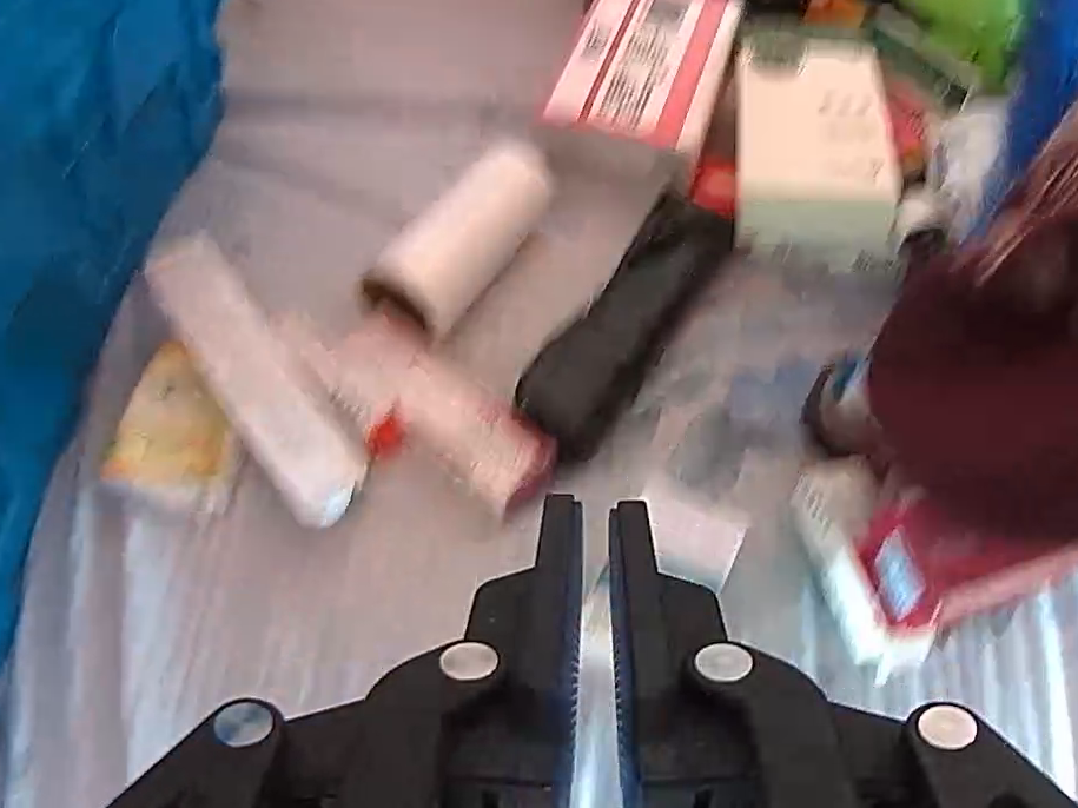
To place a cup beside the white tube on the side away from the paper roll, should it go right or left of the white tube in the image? left
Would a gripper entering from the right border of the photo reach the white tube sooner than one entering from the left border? no
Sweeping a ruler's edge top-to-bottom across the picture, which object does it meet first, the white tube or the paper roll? the paper roll
